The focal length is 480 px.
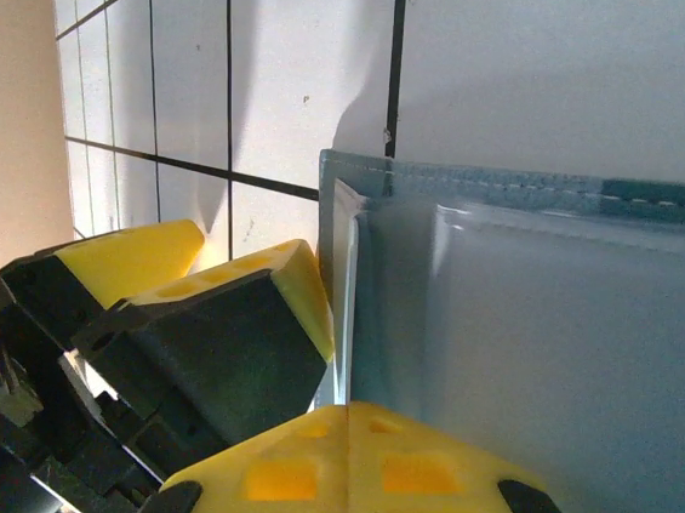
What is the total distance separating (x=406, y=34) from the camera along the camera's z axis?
4.79 inches

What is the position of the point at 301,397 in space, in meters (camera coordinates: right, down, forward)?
(-0.012, 0.039, 0.135)

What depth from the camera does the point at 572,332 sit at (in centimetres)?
9.4

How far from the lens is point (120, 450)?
126 millimetres

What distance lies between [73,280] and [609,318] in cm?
20.0

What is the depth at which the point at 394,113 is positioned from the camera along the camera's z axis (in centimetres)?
12.9

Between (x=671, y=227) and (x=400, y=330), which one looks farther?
(x=400, y=330)

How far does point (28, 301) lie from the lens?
19.1 centimetres

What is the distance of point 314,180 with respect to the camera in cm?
16.1

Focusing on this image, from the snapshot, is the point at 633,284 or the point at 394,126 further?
the point at 394,126

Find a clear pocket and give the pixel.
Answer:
(554, 323)

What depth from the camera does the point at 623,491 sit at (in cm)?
9.0

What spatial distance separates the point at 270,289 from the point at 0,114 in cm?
58.1

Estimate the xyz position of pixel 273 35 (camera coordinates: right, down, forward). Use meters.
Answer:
(-0.025, -0.079, 0.170)

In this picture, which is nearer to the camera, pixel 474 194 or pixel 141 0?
pixel 474 194

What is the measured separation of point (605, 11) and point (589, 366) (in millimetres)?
65

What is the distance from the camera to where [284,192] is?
17.8 cm

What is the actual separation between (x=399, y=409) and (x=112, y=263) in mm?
149
